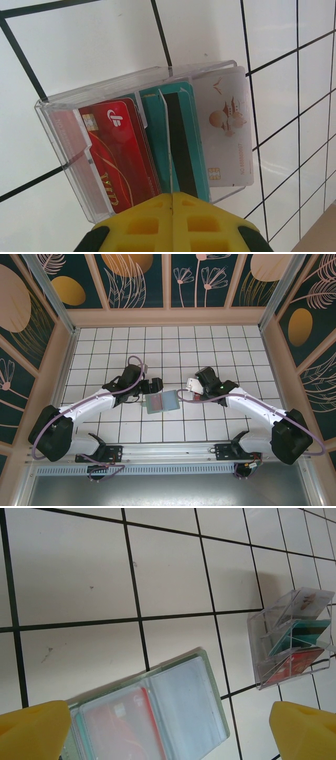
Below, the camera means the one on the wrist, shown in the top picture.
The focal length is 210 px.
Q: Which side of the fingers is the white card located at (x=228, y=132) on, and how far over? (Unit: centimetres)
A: 4.1 to the right
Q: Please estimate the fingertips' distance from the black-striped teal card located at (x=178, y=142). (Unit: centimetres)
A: 5.1
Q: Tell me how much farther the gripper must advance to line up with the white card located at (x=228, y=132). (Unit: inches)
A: 2.4
